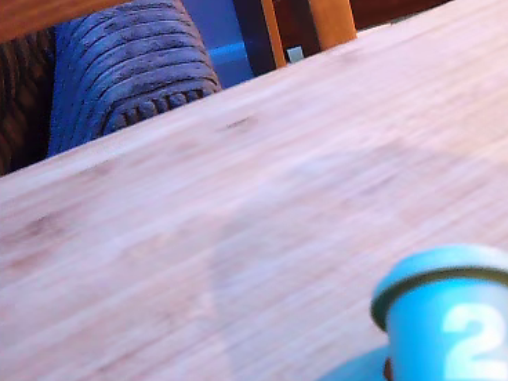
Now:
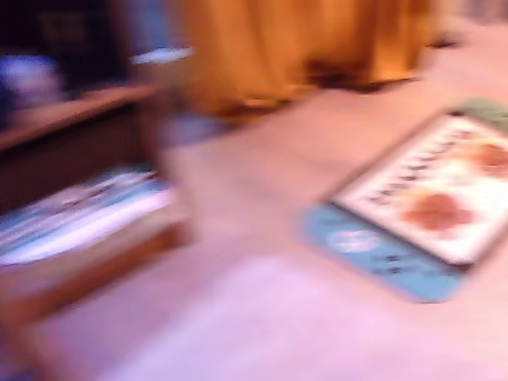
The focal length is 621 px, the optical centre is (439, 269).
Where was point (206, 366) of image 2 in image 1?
out of view
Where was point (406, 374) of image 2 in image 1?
out of view
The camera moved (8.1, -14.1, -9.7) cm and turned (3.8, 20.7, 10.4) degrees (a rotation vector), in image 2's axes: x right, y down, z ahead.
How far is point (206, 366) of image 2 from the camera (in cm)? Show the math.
Match in image 1: out of view, so can't triangulate
Estimated depth: about 35.5 cm
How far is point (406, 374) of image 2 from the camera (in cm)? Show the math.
Match in image 1: out of view, so can't triangulate
Estimated depth: about 36.8 cm
